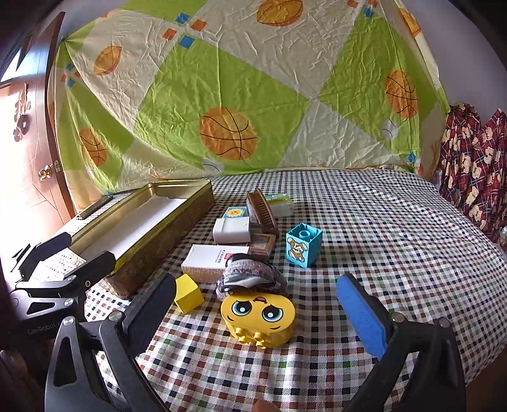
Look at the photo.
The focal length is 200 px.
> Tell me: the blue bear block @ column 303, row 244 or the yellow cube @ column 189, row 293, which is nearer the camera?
the yellow cube
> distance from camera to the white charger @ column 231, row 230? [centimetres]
about 24.2 cm
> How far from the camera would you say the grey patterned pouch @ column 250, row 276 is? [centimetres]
about 16.0 cm
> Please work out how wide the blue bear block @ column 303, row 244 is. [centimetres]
about 4.3 cm
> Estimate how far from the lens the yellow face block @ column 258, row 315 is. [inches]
about 5.6 in
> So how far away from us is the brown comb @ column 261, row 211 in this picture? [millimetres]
about 298 mm
